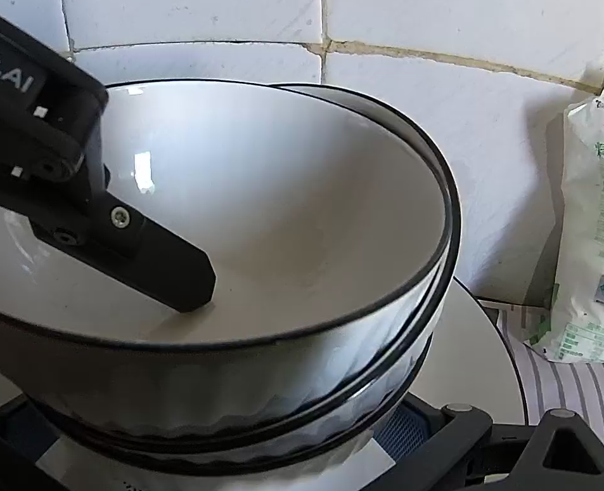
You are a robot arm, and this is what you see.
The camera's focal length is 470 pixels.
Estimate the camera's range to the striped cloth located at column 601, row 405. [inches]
I'd say 7.9 in.
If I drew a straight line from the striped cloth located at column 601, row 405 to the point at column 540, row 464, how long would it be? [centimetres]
It comes to 18.0 cm.
